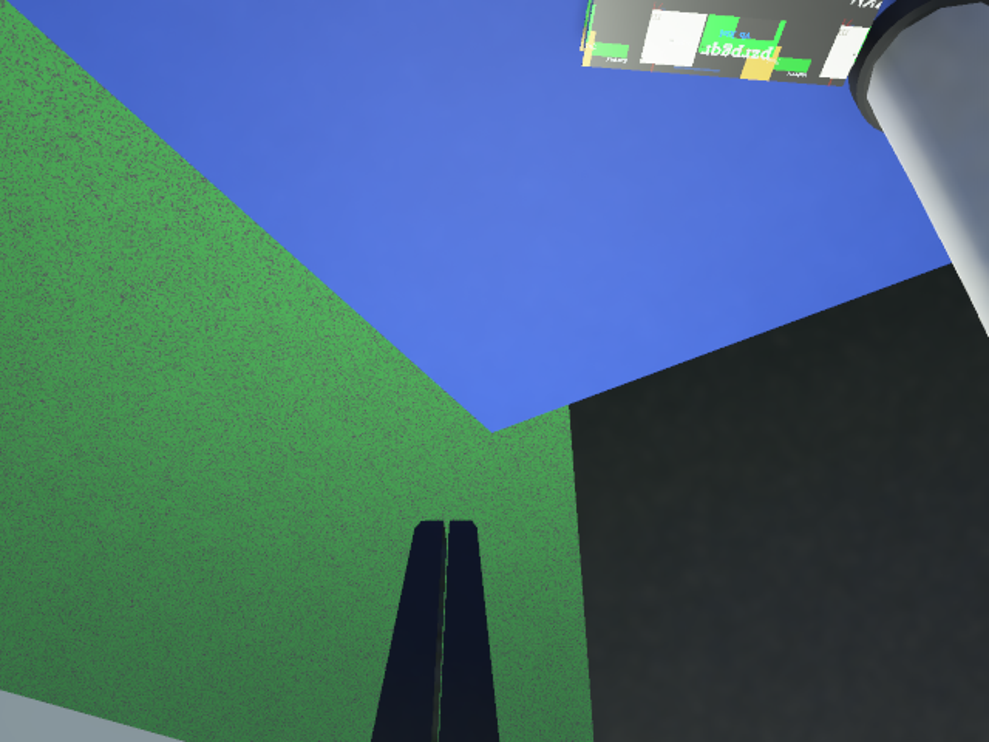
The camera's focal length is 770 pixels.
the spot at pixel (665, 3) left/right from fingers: 0.10 meters to the right
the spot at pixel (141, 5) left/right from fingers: 0.19 meters to the left
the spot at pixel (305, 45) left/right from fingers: 0.11 meters to the left
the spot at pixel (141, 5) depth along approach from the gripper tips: 0.38 meters
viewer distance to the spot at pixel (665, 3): 0.42 meters
